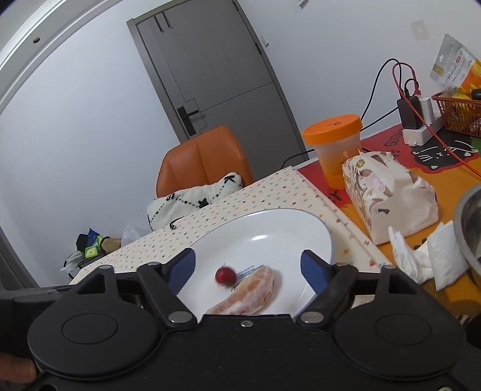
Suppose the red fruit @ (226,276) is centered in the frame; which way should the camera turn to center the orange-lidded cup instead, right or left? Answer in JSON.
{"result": "right"}
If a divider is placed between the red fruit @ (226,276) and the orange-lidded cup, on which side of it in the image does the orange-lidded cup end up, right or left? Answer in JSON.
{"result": "right"}
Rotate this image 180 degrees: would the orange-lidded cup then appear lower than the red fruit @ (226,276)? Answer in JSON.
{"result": "yes"}
